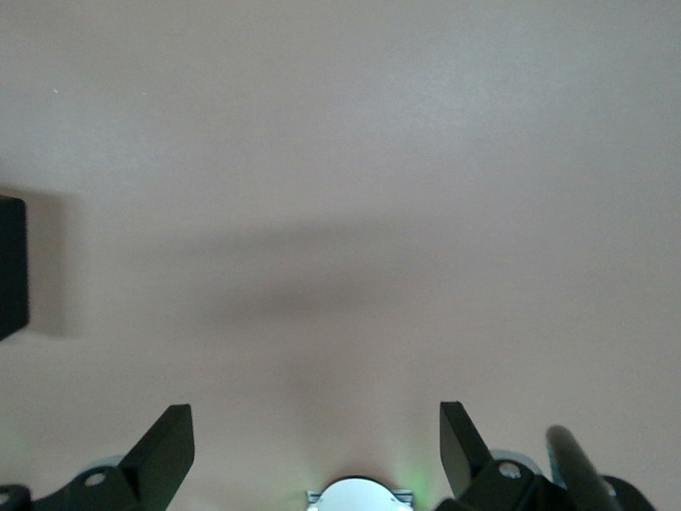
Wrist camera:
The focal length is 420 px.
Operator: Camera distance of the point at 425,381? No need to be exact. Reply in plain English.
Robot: Looks like 66 cm.
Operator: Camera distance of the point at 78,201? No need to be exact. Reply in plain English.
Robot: Looks like 66 cm.
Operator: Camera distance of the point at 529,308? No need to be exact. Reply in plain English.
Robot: Looks like 62 cm.
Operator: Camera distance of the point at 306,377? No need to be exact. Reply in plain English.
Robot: Looks like 69 cm.
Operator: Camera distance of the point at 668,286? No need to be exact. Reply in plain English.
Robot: Looks like 59 cm.
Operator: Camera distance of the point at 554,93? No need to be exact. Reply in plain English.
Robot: Looks like 55 cm.
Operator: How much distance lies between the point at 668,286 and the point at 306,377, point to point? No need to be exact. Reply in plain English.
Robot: Estimated: 55 cm.
